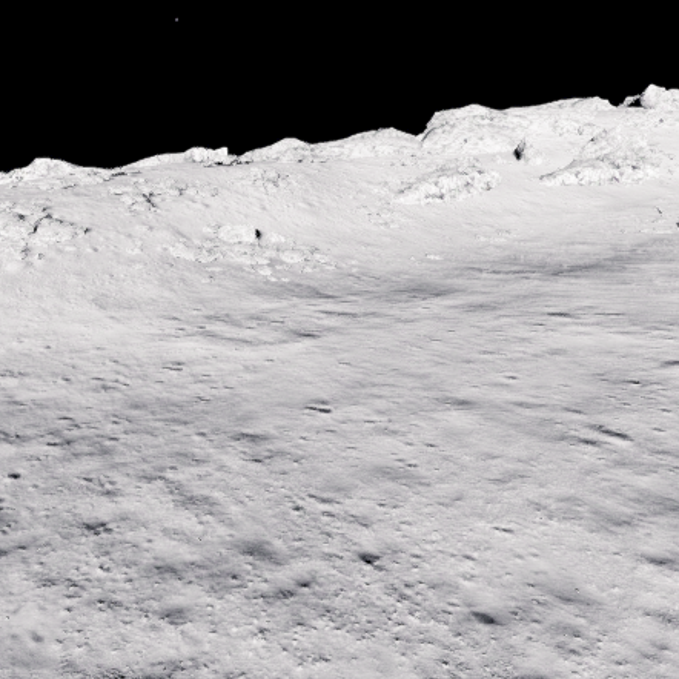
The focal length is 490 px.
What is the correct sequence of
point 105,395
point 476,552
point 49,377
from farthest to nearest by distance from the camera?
point 49,377 → point 105,395 → point 476,552

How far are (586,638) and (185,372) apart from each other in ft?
46.4

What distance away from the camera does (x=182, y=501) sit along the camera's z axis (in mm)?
10793

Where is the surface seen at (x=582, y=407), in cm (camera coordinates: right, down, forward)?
(720, 207, 1517)

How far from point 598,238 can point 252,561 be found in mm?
39010

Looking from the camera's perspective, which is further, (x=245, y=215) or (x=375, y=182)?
(x=375, y=182)

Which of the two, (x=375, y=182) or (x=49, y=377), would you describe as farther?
(x=375, y=182)

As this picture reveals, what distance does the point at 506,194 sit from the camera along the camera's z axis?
4910 centimetres

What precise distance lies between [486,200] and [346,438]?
40.1 meters

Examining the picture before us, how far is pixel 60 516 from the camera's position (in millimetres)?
10247

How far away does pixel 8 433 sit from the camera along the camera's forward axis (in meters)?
13.8

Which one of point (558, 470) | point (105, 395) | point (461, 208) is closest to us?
point (558, 470)

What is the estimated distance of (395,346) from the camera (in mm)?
19781

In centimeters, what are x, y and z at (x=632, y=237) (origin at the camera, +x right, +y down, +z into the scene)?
(2207, -767, 3959)

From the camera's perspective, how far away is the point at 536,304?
2457cm

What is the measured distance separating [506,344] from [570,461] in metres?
7.69

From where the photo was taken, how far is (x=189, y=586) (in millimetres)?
8543

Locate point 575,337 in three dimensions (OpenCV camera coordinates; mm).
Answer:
(9302, -46, 20367)

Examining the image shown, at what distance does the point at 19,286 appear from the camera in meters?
25.3

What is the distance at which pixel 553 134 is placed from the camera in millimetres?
62421

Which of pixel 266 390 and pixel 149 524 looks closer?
pixel 149 524

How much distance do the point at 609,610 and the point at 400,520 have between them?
152 inches

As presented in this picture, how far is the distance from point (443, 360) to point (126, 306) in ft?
53.0
